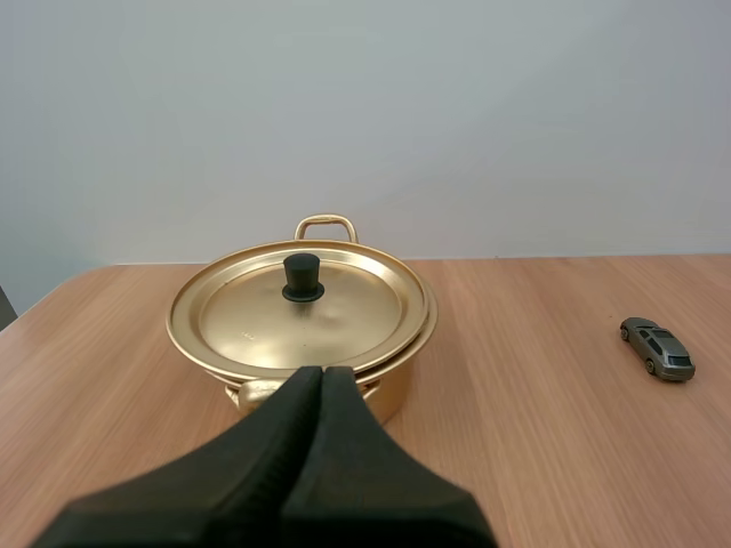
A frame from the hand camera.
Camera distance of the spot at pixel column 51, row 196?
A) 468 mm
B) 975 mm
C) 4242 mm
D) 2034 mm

A

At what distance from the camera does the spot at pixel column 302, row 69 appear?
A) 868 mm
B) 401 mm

B

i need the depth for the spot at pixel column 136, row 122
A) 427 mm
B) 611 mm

A

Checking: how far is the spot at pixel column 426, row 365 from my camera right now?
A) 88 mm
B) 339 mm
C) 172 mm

B

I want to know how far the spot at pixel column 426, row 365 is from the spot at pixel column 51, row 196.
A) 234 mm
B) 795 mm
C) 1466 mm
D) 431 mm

D

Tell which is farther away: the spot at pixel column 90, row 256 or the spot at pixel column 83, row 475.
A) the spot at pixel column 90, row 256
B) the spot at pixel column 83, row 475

A

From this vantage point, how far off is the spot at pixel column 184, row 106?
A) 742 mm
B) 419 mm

B

